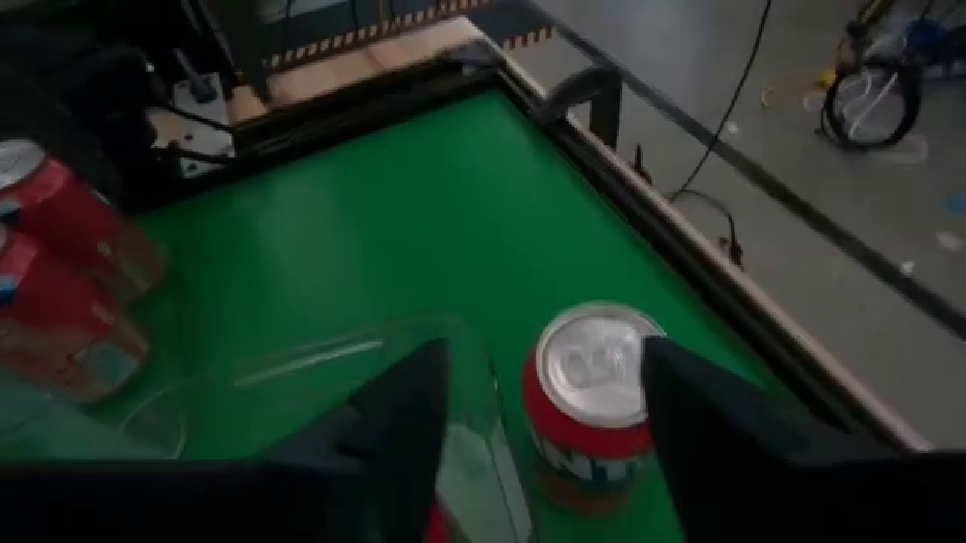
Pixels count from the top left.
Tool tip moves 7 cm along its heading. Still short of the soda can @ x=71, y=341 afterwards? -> Yes
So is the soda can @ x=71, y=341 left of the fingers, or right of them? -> Pretty sure it's left.
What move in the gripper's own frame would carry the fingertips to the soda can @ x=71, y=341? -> It's 26.1 cm to the left, 8.5 cm down and 16.5 cm forward in the gripper's frame.
